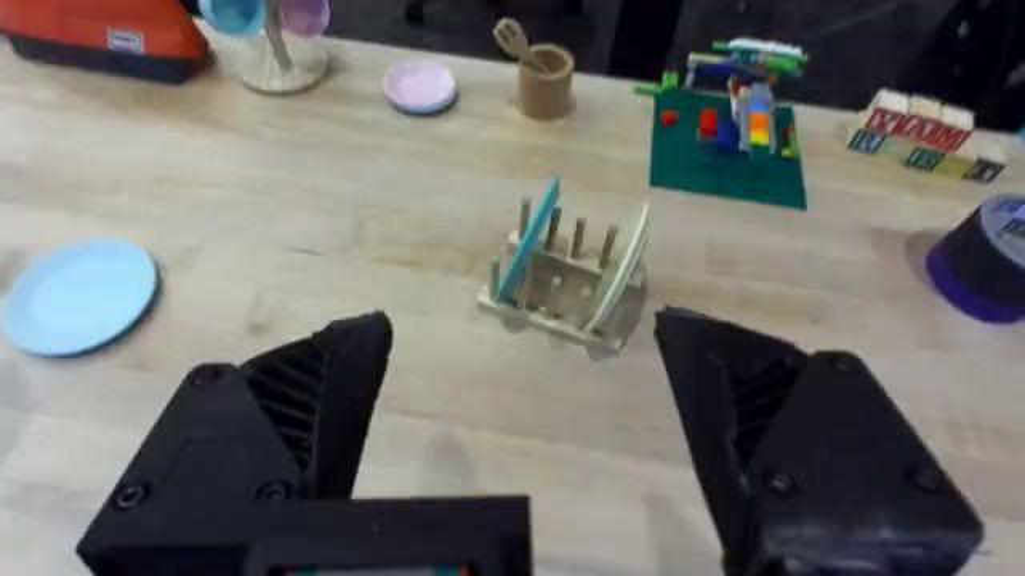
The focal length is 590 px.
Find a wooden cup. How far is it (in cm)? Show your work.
Location: (546, 80)
Opposite edges: (546, 44), (546, 119)
Size in the image = 119 - 44 = 75 px
True size ~ 7.9 cm
Distance = focal length * true size / size in the image = 590 * 7.9 / 75 = 62.1 cm
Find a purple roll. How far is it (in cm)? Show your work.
Location: (977, 255)
Opposite edges: (974, 210), (974, 317)
Size in the image = 317 - 210 = 107 px
True size ~ 9.6 cm
Distance = focal length * true size / size in the image = 590 * 9.6 / 107 = 52.9 cm
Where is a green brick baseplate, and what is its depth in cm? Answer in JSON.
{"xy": [729, 144], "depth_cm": 61.3}
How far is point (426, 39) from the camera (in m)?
2.041
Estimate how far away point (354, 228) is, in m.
0.549
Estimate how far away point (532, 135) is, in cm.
63.4
